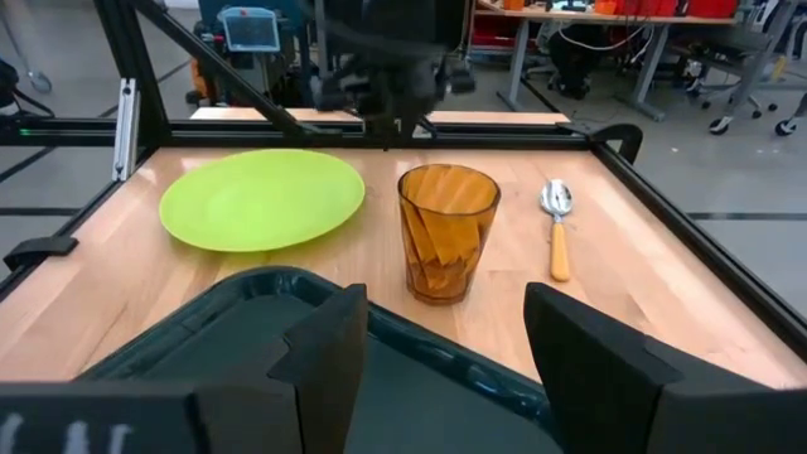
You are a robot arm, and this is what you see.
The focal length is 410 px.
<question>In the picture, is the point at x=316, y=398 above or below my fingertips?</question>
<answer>In the picture, the point at x=316, y=398 is below the fingertips.</answer>
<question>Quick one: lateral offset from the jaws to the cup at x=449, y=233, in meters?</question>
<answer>That's 0.024 meters to the right.</answer>
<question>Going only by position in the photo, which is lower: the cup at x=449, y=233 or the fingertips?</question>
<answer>In the photo, the fingertips appear lower than the cup at x=449, y=233.</answer>
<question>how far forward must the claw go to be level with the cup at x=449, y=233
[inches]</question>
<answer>Roughly 8.1 inches.</answer>
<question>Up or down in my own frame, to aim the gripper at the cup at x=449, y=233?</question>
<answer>It's down.</answer>
